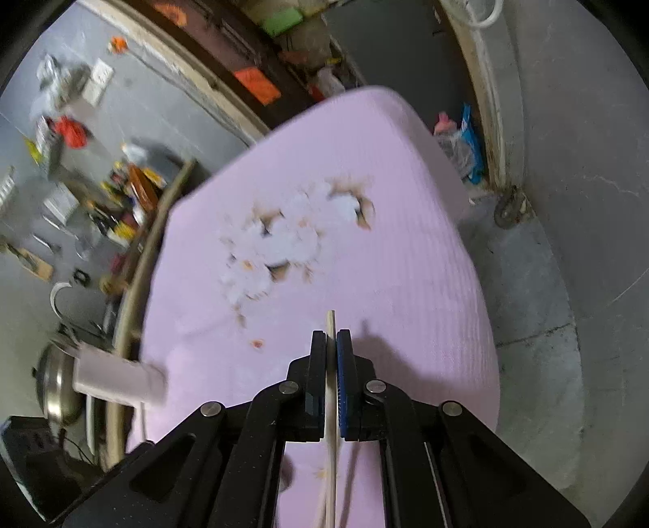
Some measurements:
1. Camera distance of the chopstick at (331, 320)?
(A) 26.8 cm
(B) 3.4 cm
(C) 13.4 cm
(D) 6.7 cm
C
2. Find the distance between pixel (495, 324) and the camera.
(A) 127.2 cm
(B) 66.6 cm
B
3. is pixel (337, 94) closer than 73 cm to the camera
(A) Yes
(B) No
B
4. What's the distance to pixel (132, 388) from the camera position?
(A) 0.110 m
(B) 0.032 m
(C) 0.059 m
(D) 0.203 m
D
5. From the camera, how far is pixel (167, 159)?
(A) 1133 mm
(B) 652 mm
B
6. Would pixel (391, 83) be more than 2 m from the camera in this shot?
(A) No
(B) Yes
A
